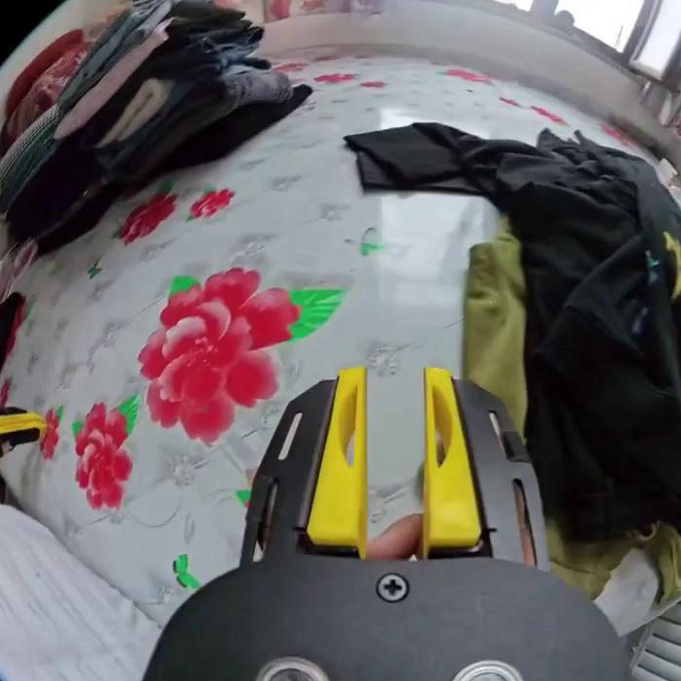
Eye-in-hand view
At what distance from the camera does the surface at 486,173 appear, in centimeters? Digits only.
35.7
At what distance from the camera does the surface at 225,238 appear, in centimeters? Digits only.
35.6
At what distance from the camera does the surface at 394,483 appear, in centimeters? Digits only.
20.9
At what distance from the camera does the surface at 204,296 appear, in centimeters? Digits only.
31.5
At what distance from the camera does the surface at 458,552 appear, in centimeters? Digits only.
4.8
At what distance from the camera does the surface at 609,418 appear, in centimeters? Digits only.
15.4
